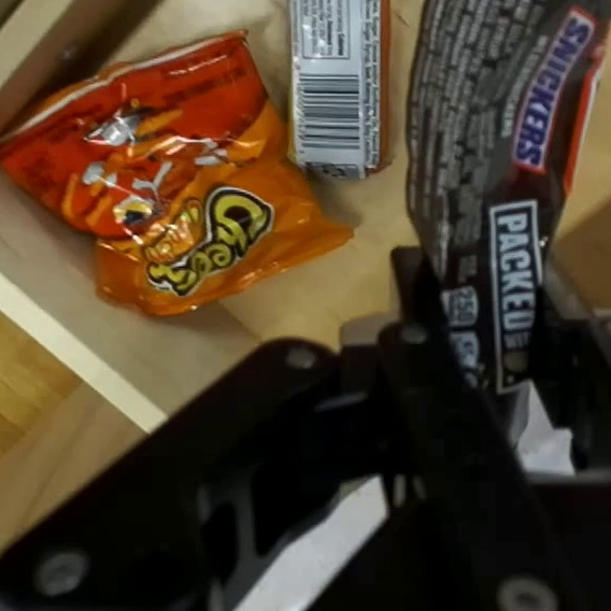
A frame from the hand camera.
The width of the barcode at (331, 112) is 0.026 m.
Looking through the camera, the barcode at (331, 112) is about 0.319 m away.
